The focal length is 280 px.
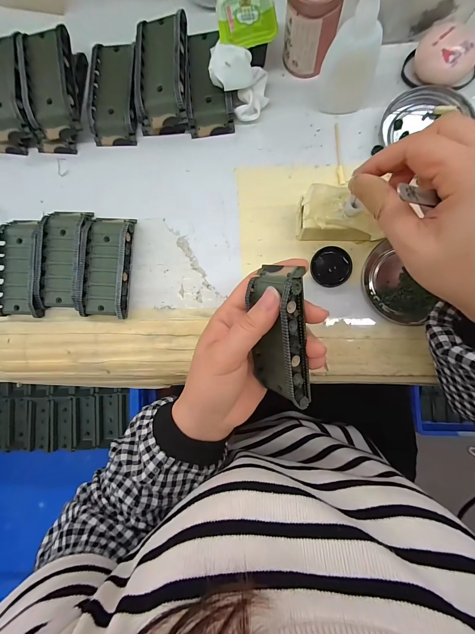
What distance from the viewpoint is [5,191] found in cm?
29.4

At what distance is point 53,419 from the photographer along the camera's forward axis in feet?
1.726

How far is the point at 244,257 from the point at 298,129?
133 mm

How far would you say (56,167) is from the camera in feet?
0.959

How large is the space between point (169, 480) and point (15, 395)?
1.528 ft

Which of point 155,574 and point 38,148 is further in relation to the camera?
point 38,148

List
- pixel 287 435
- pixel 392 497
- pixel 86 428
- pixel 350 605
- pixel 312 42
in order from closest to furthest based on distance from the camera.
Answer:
pixel 350 605 < pixel 392 497 < pixel 312 42 < pixel 287 435 < pixel 86 428

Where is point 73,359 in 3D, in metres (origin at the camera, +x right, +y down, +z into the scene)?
(-0.159, 0.041, 0.274)

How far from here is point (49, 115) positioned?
0.867 ft

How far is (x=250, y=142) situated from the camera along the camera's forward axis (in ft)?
0.898

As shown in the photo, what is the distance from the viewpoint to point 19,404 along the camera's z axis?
0.533 meters

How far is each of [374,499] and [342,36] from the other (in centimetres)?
33.2

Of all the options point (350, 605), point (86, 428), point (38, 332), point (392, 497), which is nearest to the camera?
point (350, 605)

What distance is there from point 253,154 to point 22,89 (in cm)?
22.0

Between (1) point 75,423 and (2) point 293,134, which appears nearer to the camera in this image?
(2) point 293,134

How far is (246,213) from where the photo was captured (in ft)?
0.892

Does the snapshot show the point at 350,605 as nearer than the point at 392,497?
Yes

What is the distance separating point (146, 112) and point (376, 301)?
0.895 ft

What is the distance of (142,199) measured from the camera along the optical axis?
28.6cm

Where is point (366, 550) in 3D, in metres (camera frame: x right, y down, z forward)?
(0.073, 0.132, 0.160)

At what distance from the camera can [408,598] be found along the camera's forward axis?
0.466 feet

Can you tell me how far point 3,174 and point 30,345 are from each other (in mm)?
180

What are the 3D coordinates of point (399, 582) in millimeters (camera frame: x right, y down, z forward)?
(84, 137, 146)
